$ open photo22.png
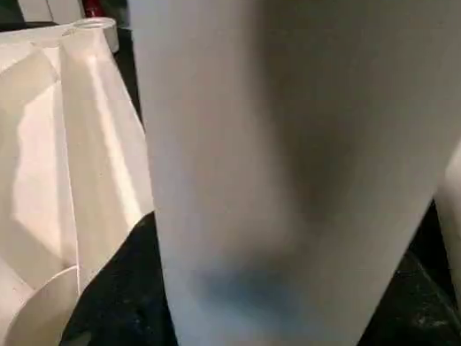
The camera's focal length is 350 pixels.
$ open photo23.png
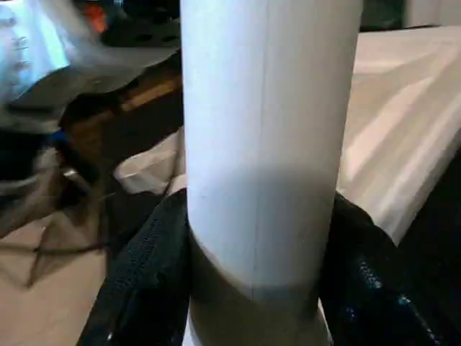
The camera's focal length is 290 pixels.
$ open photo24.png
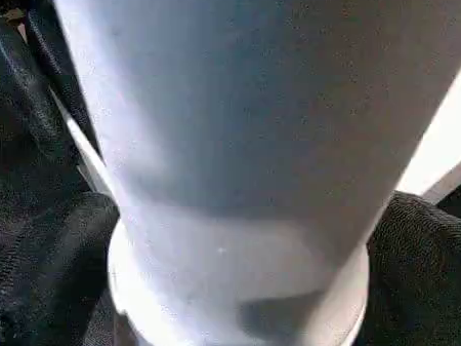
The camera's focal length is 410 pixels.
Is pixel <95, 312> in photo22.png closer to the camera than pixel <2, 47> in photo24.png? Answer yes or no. yes
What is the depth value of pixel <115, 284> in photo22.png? about 2.7 inches
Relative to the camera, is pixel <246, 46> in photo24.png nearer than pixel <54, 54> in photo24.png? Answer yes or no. yes
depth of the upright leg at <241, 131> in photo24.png about 1.7 inches
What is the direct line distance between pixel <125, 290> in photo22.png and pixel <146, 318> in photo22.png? about 0.3 inches
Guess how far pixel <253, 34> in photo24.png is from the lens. about 1.4 inches
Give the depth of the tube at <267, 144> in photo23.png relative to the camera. about 2.4 inches
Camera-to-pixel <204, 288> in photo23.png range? about 3.1 inches
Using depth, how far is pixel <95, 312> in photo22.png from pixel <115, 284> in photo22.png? about 0.3 inches
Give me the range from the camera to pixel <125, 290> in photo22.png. about 2.7 inches
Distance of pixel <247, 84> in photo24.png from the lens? about 1.6 inches
